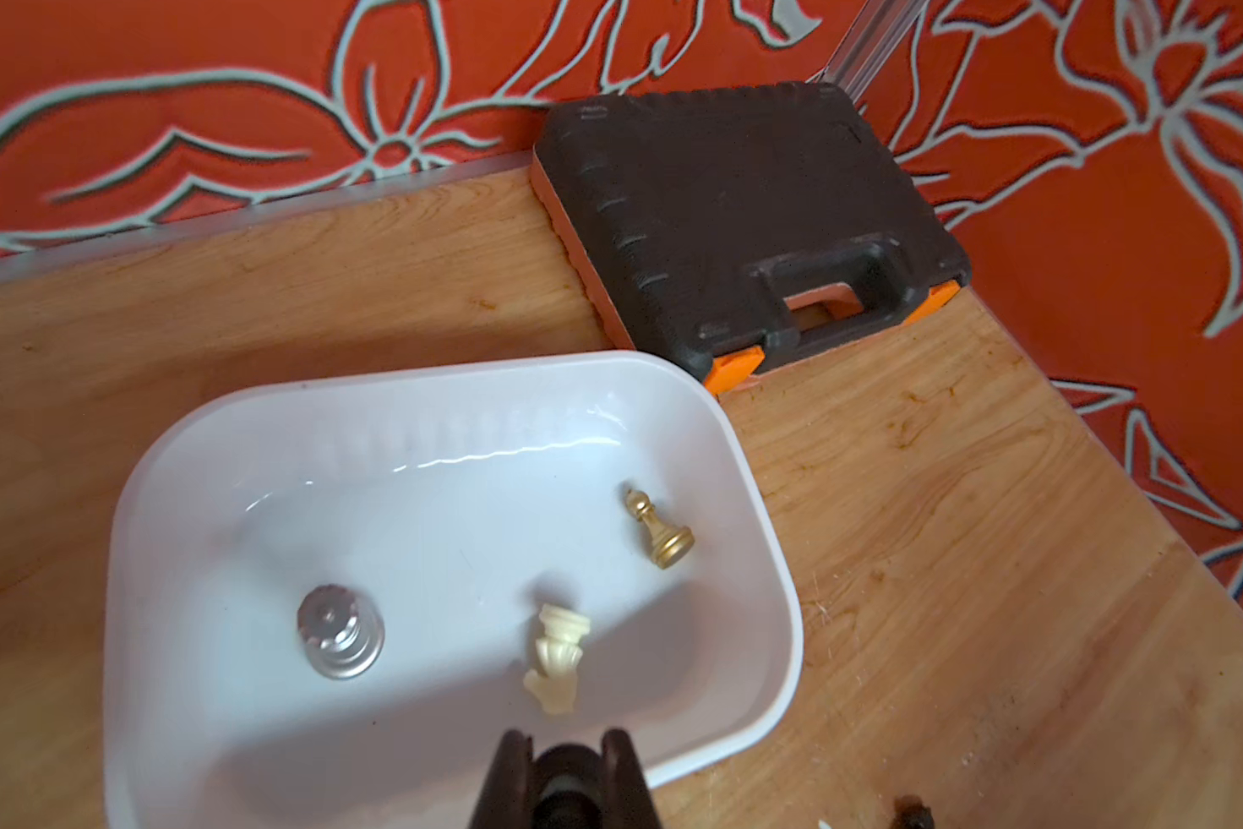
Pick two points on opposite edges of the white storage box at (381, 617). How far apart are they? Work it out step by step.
True span ≈ 24.5 cm
Opposite edges: (103, 726), (750, 473)
Span in pixels = √((750 - 103)² + (726 - 473)²) = 695 px
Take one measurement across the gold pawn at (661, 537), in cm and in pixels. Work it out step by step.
True span ≈ 3.8 cm
Opposite edges: (624, 507), (683, 555)
Span in pixels = √((683 - 624)² + (555 - 507)²) = 76 px
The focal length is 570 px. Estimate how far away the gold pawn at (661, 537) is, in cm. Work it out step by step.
Depth = focal length · true span / span in pixels = 570 · 3.8 / 76 = 28.5 cm
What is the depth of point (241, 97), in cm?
29.5
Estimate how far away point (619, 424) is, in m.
0.300
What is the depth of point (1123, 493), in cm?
42.5
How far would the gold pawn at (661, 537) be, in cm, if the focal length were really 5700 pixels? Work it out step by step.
Depth = focal length · true span / span in pixels = 5700 · 3.8 / 76 = 285.0 cm
